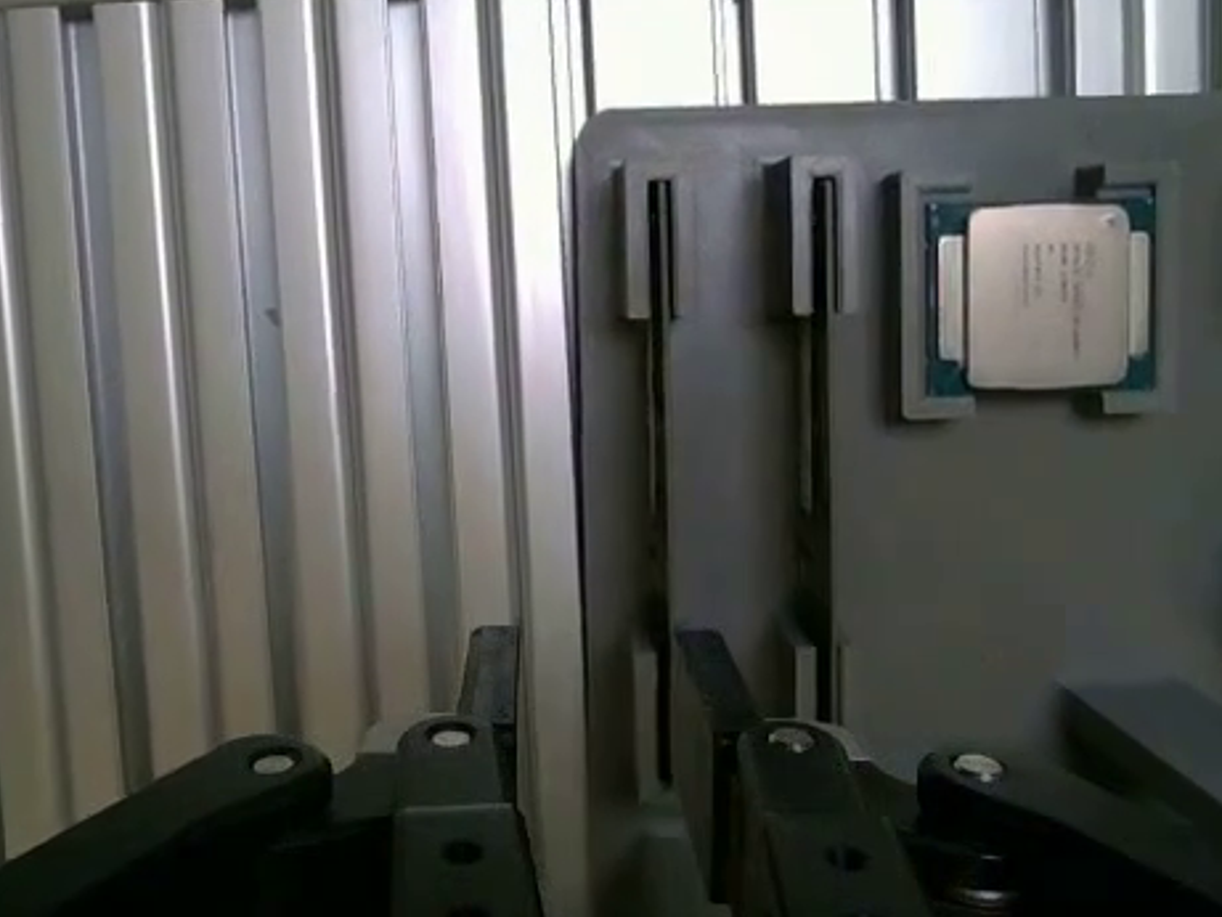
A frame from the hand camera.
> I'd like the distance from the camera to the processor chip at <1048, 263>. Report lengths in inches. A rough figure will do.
9 inches
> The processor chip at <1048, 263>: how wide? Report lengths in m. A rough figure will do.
0.04 meters
